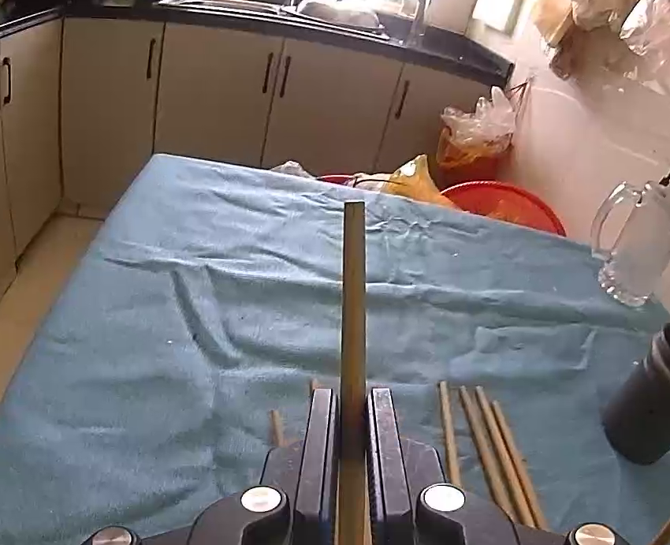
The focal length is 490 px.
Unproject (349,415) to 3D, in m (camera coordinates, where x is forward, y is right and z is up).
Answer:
(0.115, 0.003, -0.035)

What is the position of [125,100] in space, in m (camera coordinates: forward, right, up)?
(1.374, -0.668, 0.545)

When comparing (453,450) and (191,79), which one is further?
(191,79)

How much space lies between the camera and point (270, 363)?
0.343m

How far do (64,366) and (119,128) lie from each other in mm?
1364

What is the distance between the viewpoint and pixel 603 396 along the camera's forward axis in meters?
0.393

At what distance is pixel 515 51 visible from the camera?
1335 millimetres

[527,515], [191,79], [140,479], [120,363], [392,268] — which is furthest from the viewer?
[191,79]

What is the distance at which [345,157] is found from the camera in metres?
1.533

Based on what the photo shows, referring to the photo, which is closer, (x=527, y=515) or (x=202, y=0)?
(x=527, y=515)

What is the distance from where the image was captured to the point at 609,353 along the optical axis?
449mm

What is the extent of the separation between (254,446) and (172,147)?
139.0 centimetres

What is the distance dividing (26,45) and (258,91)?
721mm

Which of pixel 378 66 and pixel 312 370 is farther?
pixel 378 66

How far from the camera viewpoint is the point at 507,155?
1.340 metres

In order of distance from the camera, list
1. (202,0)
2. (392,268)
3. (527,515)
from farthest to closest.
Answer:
(202,0)
(392,268)
(527,515)

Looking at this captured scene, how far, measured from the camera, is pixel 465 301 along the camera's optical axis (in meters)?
0.458

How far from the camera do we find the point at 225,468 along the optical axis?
0.867ft

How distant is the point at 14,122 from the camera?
3.592ft

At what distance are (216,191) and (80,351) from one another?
0.267 m

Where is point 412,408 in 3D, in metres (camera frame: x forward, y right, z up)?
(0.337, 0.056, -0.098)

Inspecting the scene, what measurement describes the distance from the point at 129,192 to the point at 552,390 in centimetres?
46.0

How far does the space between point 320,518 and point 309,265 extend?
37.9 cm
